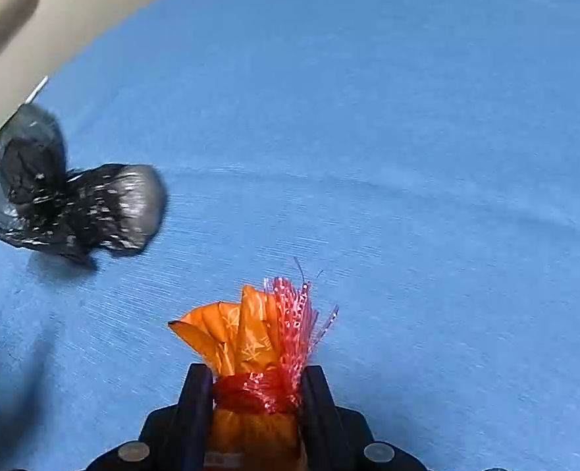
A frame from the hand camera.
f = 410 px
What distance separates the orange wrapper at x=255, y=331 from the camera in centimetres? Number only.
11.4

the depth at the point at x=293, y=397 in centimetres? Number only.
10.5

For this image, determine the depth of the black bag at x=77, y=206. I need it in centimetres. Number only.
21.5

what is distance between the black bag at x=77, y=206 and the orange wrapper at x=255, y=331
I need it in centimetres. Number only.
16.0

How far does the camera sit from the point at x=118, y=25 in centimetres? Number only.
55.3

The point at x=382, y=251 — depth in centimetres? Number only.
18.1

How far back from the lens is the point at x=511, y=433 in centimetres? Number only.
11.9

